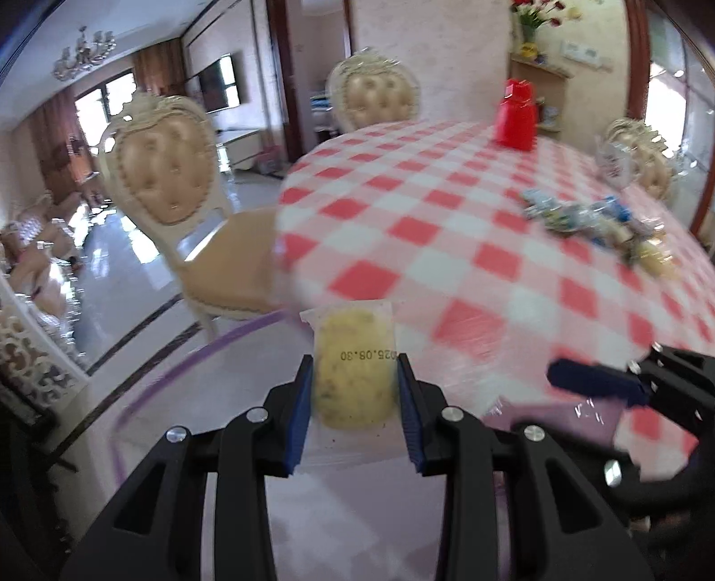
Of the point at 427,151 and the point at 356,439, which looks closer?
the point at 356,439

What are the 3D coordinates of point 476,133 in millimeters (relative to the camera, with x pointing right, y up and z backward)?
(423, 559, -802)

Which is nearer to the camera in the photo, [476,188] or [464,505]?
[464,505]

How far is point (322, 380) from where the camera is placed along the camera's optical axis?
0.377 feet

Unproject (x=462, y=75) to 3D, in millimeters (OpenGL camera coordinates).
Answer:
(578, 1184, -1096)

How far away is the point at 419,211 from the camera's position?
38.0 cm

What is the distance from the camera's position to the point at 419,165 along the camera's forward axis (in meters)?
0.523

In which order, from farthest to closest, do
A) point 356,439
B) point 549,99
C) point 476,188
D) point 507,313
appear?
1. point 549,99
2. point 476,188
3. point 507,313
4. point 356,439

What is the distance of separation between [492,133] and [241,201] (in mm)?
2151

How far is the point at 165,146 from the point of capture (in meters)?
0.674

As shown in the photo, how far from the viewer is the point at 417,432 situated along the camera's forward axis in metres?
0.075

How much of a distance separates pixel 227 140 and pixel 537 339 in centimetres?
323.0

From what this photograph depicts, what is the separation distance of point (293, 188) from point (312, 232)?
0.538ft

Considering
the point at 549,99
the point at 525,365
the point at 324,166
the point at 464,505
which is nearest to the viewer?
the point at 464,505

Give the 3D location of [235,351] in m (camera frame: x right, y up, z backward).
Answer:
(-0.127, -0.063, -0.263)

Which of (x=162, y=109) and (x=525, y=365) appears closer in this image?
(x=525, y=365)

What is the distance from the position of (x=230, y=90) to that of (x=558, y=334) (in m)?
3.772

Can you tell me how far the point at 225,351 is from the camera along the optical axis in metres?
0.255

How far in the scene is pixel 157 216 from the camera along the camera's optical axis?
698mm

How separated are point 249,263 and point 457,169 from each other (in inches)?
24.78

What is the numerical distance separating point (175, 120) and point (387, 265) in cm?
98.8

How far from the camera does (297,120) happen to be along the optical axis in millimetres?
2339

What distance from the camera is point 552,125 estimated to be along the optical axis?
1081 millimetres
